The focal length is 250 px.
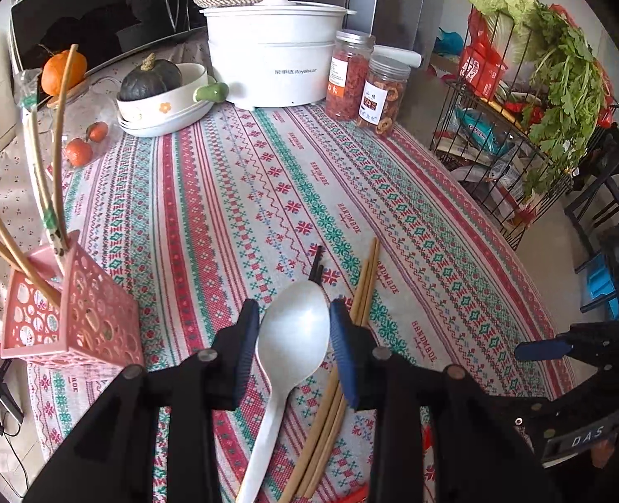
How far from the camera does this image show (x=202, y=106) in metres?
0.304

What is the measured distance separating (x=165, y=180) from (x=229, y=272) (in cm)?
15.3

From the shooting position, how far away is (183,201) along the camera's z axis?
0.247m

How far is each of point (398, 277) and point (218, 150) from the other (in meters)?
0.264

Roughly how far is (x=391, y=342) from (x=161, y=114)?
0.381 m

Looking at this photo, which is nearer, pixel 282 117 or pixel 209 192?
pixel 209 192

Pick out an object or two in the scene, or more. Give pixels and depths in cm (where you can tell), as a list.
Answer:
- pink utensil basket (97, 318): 11.2 cm
- bamboo chopsticks (337, 401)
- white Royalstar cooker (271, 50): 26.0 cm
- patterned tablecloth (230, 182): 26.8 cm
- white spoon (294, 338): 12.6 cm
- black chopsticks (317, 265): 22.2 cm

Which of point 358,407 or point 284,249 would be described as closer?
point 358,407

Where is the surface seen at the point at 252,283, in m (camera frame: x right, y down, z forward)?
(-0.048, 0.027, 0.209)

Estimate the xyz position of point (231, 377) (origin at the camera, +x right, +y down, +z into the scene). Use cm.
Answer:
(-2.3, 3.8, 6.8)

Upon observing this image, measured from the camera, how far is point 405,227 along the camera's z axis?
10.17 inches

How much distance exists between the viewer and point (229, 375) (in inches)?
2.68

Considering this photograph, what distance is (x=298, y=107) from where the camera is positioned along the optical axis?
1.217 ft

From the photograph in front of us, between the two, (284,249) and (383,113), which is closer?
(284,249)

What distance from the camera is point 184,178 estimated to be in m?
0.266

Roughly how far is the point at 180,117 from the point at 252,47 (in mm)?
142

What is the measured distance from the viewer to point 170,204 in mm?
244

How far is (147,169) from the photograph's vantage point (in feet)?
0.874
